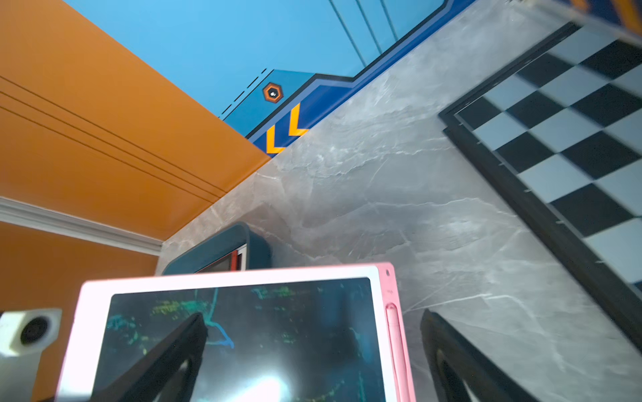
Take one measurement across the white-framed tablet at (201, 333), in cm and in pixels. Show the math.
Actual size ≈ 26.6 cm
Endpoints: (70, 334), (388, 332)
Size in pixels = √((388 − 70)² + (334 − 332)²) = 318 px
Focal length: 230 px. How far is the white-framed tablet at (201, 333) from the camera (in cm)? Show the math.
Depth = focal length × actual size ÷ size in pixels = 230 × 26.6 ÷ 318 = 19.2 cm
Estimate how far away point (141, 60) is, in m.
0.419
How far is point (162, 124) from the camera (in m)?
0.522
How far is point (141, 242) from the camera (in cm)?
83.6
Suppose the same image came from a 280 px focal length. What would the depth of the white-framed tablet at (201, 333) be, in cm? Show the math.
Depth = focal length × actual size ÷ size in pixels = 280 × 26.6 ÷ 318 = 23.4 cm
